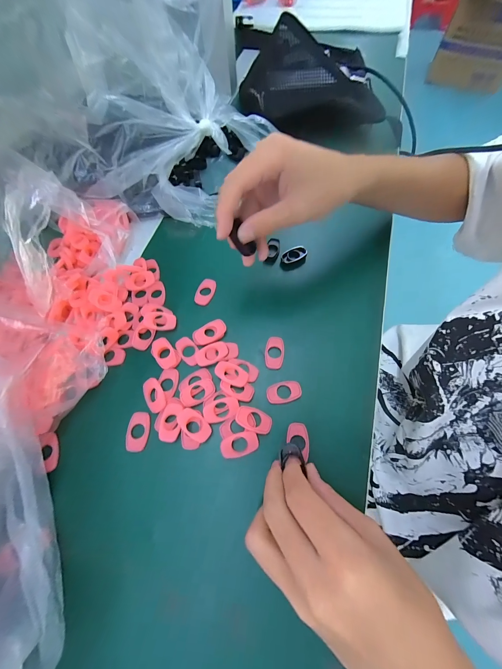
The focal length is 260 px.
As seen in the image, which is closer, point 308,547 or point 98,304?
point 308,547

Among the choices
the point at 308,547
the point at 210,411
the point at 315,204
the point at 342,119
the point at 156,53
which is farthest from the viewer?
the point at 342,119

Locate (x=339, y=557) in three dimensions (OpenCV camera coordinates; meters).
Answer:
(0.044, 0.111, 0.128)

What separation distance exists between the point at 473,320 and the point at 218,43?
1.727 ft

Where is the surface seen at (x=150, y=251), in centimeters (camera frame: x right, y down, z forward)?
(-13.1, -10.9, 33.4)

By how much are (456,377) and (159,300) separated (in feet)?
1.029

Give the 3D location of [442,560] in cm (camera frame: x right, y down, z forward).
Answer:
(17.8, 21.0, 23.9)

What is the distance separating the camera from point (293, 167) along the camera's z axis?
0.184 meters

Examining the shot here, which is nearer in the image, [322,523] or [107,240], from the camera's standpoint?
[322,523]

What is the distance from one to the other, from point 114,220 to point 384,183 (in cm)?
29.7

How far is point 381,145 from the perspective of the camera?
412 mm

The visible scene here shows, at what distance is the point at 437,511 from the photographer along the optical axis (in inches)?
11.59

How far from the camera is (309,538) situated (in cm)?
14.1

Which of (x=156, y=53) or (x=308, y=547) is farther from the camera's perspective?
(x=156, y=53)

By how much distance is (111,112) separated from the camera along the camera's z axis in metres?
0.269

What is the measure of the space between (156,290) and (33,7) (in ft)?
1.055

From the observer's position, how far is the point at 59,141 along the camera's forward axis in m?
0.294

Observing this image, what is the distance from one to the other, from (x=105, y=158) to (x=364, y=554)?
40.8 centimetres

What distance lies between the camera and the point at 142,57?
0.845 feet

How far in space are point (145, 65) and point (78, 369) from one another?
31.4cm

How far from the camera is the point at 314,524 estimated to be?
0.142 m

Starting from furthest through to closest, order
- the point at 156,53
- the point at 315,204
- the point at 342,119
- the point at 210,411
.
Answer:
the point at 342,119 > the point at 156,53 > the point at 210,411 > the point at 315,204

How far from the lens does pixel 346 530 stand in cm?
13.7
